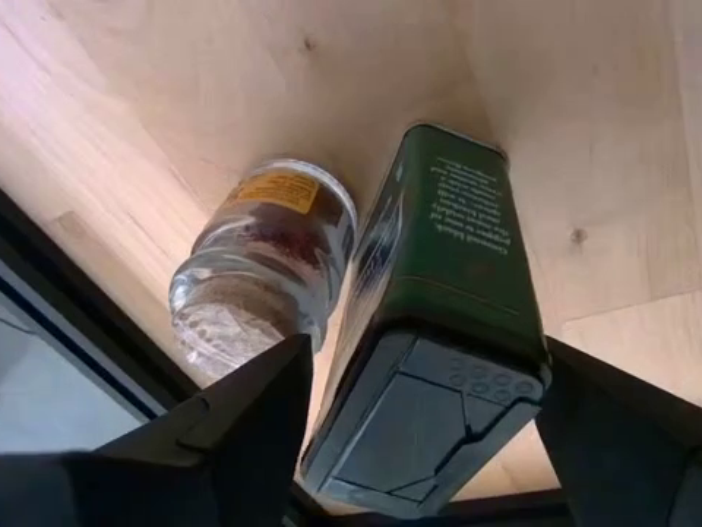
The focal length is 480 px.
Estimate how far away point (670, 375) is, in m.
0.18
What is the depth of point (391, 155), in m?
0.14
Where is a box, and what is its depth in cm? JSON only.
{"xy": [445, 293], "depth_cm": 7.6}
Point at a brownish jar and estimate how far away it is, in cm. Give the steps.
Pixel: (262, 251)
Edges: (192, 250), (337, 300)
Span in pixels = √((337 - 192)² + (300 - 250)²) = 153 px
Physical span ≈ 3.8 cm
Depth = focal length · physical span / span in pixels = 480 · 3.8 / 153 = 11.9 cm
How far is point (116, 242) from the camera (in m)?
0.17
